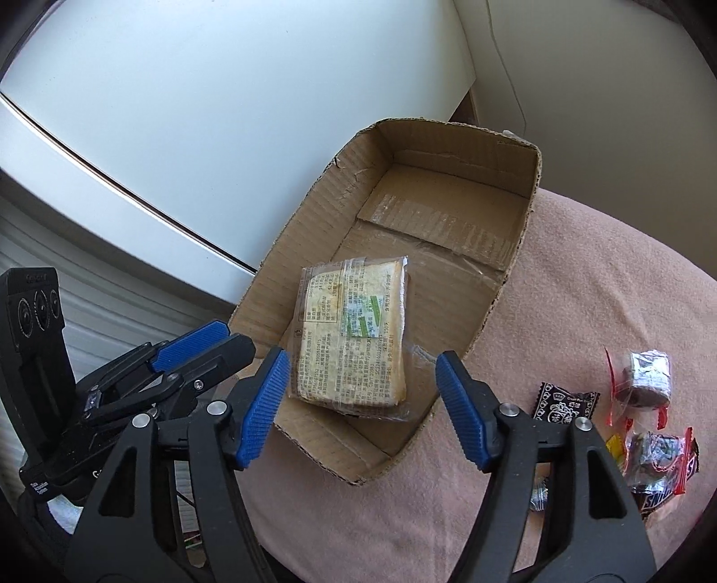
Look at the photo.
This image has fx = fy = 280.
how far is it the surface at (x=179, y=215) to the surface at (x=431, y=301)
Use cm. They're about 22.3 cm apart.
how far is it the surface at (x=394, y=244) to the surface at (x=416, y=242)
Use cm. They're about 2.1 cm apart.
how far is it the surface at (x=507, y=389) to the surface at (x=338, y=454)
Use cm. They're about 12.3 cm apart.
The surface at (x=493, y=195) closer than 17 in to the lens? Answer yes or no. Yes.
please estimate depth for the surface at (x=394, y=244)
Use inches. Looks like 9.5 in.
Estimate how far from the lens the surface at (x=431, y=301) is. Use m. Approximately 0.208 m.
